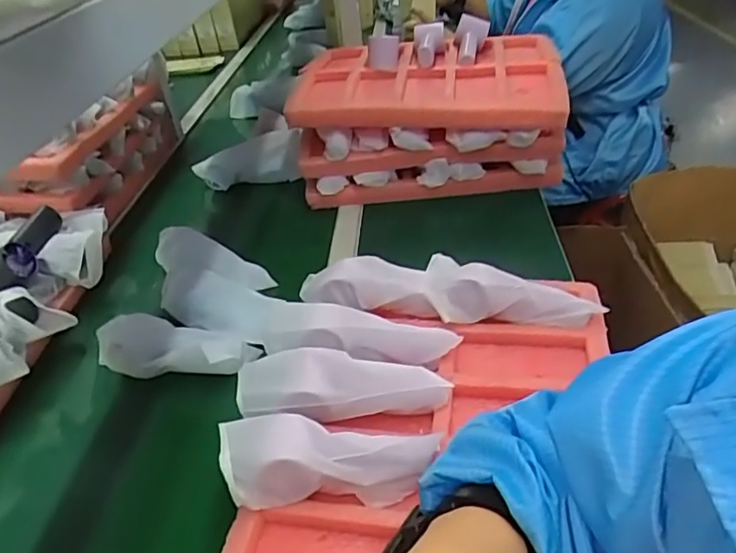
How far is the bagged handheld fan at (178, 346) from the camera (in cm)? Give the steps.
Edges: (99, 351), (261, 351)
Real size ≈ 19.6 cm
Size in pixels = 261 - 99 = 162 px
Focal length ≈ 570 px
Distance from the camera = focal length · real size / size in pixels = 570 · 19.6 / 162 = 69.0 cm
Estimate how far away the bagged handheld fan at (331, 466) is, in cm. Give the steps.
Edges: (219, 453), (437, 453)
Real size ≈ 19.5 cm
Size in pixels = 437 - 219 = 218 px
Distance from the camera = focal length · real size / size in pixels = 570 · 19.5 / 218 = 51.0 cm
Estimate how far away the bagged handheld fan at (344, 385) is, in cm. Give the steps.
Edges: (237, 380), (451, 395)
Real size ≈ 21.4 cm
Size in pixels = √((451 - 237)² + (395 - 380)²) = 215 px
Distance from the camera = focal length · real size / size in pixels = 570 · 21.4 / 215 = 56.7 cm
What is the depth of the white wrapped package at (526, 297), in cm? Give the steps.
Edges: (427, 268), (607, 310)
Real size ≈ 21.4 cm
Size in pixels = √((607 - 427)² + (310 - 268)²) = 185 px
Distance from the camera = focal length · real size / size in pixels = 570 · 21.4 / 185 = 65.9 cm
